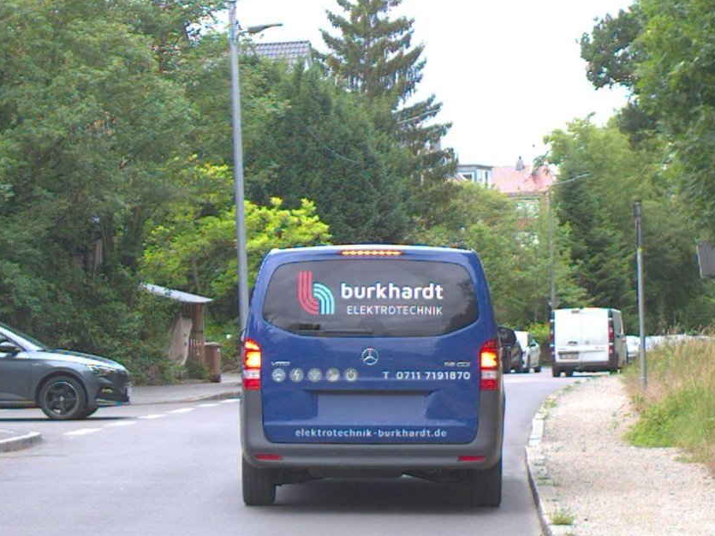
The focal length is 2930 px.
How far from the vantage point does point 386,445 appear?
65.7 ft

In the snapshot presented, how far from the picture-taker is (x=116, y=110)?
53331 mm

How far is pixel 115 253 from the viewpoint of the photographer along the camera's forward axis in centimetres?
6110

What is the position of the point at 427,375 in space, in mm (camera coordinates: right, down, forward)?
(478, 725, 20024)

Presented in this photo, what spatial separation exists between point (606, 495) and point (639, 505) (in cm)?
132

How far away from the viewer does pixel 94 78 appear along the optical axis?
54.3m

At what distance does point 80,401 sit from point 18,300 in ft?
38.3

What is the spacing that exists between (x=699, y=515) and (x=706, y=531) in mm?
1499

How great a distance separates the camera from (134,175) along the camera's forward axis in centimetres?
5445

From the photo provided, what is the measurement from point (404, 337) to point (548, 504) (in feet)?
7.89

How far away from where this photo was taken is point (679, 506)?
20.1 meters

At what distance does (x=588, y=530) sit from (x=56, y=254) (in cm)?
3866

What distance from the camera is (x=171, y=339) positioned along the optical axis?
63.2 metres

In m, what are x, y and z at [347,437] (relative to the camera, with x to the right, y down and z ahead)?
(-0.07, 1.14, 20.03)

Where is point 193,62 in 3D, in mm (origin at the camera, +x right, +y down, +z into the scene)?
(-3373, -4206, 60453)

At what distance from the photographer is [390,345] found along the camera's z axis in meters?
20.0

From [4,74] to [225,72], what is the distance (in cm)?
528

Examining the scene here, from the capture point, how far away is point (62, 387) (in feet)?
135
